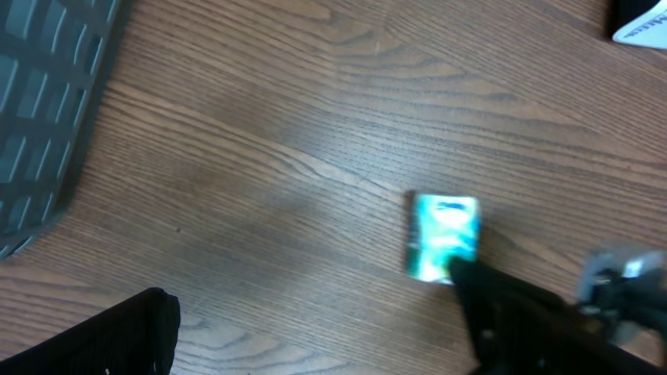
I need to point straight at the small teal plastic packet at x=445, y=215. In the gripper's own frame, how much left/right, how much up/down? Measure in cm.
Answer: 9.5 centimetres right, then 7.6 centimetres down.
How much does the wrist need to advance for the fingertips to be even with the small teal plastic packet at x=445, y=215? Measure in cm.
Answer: 18.0 centimetres.
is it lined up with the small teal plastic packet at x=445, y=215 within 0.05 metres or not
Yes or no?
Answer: No
